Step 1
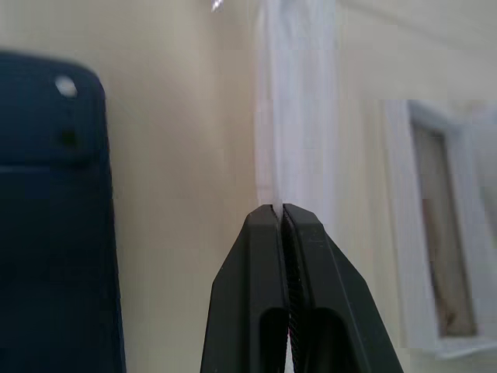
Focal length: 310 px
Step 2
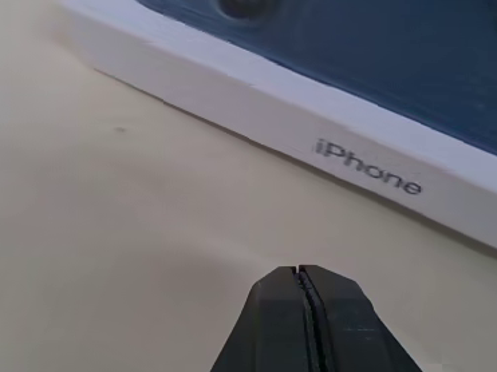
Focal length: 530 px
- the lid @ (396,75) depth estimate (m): 0.11
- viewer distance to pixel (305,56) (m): 0.11
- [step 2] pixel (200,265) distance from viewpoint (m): 0.11
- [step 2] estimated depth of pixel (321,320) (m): 0.07
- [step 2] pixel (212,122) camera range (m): 0.13
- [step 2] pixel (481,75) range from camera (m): 0.11
